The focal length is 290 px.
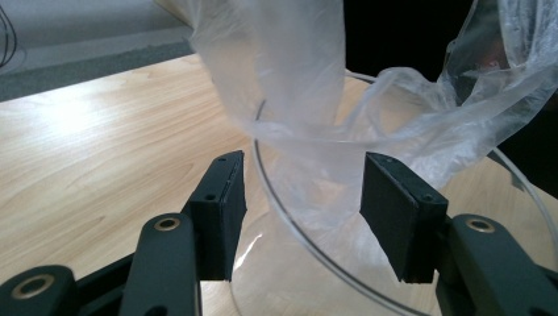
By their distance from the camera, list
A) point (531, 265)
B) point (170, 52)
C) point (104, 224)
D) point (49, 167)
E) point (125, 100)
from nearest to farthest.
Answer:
point (531, 265) → point (104, 224) → point (49, 167) → point (125, 100) → point (170, 52)

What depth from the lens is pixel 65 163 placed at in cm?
27.1

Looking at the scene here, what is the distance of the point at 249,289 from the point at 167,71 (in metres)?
0.324

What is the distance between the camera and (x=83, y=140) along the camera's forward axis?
295 millimetres

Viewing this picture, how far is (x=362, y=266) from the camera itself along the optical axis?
0.280 metres

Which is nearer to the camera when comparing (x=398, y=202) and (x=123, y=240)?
(x=398, y=202)

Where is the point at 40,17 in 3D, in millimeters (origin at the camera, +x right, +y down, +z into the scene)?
(-1282, -754, 1522)

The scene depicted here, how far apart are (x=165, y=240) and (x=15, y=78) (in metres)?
1.600

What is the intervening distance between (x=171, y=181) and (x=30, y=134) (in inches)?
5.77

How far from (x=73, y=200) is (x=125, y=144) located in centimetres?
7.9

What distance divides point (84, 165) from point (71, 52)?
149.9 cm

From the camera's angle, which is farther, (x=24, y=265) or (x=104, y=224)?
(x=104, y=224)

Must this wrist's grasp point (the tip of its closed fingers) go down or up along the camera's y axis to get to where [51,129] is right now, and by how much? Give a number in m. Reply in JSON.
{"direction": "up", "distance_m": 0.037}

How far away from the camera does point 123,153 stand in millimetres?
296

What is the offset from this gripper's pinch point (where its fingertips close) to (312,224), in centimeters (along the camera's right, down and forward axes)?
(2.5, 6.1, 18.2)

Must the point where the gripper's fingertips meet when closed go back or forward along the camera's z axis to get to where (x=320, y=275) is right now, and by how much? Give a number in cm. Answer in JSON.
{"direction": "forward", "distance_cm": 14.9}

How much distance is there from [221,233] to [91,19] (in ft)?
6.821

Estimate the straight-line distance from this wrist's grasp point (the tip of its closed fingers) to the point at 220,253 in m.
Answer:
0.049

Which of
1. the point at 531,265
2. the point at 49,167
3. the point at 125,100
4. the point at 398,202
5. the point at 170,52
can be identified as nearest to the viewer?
the point at 531,265

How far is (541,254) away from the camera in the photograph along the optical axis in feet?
1.186

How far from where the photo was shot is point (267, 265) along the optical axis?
25.6cm

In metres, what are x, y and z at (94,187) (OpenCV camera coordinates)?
(-0.171, 0.027, 0.262)

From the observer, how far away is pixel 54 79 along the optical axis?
1243 mm

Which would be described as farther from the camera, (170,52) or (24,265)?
(170,52)

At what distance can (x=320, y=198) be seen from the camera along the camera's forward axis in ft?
1.042

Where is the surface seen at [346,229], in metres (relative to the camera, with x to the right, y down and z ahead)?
(0.072, 0.076, 0.303)

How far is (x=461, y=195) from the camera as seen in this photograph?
0.399m
